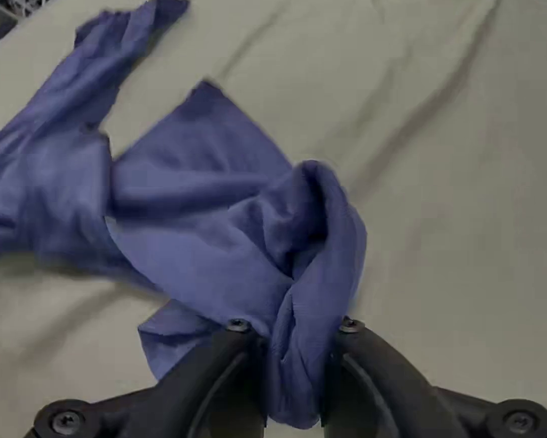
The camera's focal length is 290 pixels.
**Question:** Say which is nearer to the lens: the spot at pixel (468, 91) or the spot at pixel (409, 222).
**Answer:** spot at pixel (409, 222)

**Question:** Am I right that the spot at pixel (501, 262) is closer to the camera than the spot at pixel (524, 52), or not? Write 1 for yes and 0 for no.
**Answer:** 1

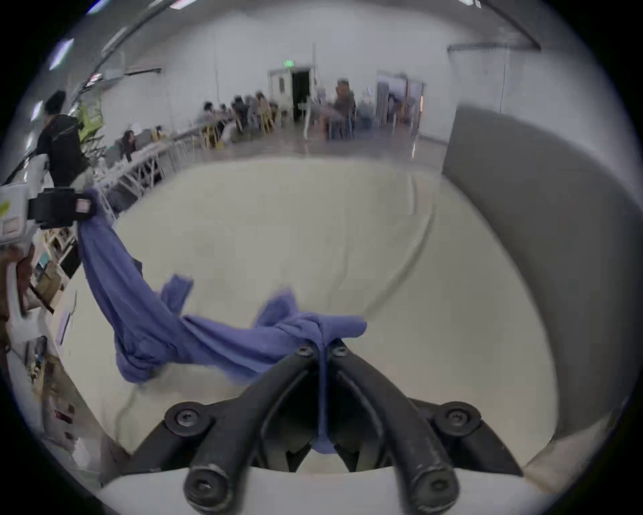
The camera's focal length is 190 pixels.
**Question:** Say which is nearer to the lens: the spot at pixel (247, 188) or the spot at pixel (172, 241).
**Answer:** spot at pixel (172, 241)

**Question:** Am I right that the spot at pixel (305, 233) is closer to the camera than the spot at pixel (273, 209), or not? Write 1 for yes and 0 for no.
**Answer:** 1

